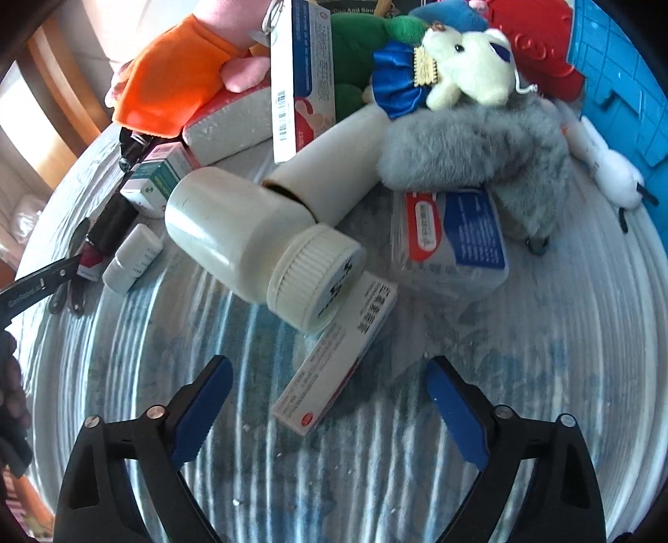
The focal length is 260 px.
The surface at (122, 190) or the surface at (300, 309): which one is nearer the camera?
the surface at (300, 309)

Need depth of the surface at (375, 329) from the camera.
101 millimetres

Tell me the distance from the camera to the surface at (509, 341).
113 millimetres

what depth is the surface at (250, 363) at
124 millimetres

What is the distance between the camera and the surface at (339, 358)?
97 millimetres

Measure the surface at (339, 358) to the surface at (250, 363), straight line.
53 millimetres

What's the depth of the surface at (256, 69) in this frame?
134 millimetres

